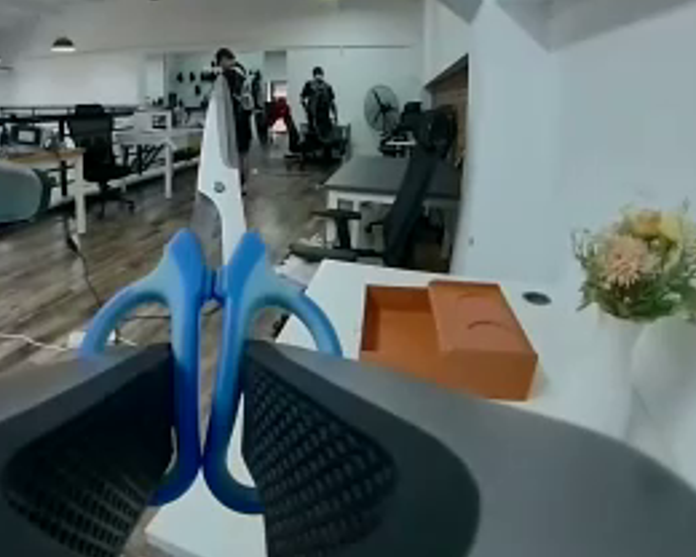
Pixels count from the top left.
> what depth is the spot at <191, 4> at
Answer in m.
About 4.20 metres.
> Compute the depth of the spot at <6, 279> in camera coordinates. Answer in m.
About 2.07 metres.
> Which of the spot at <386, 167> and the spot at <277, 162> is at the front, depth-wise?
The spot at <386, 167>.
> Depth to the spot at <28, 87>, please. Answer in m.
About 3.97 metres.
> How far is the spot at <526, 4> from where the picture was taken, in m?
About 1.04 metres.
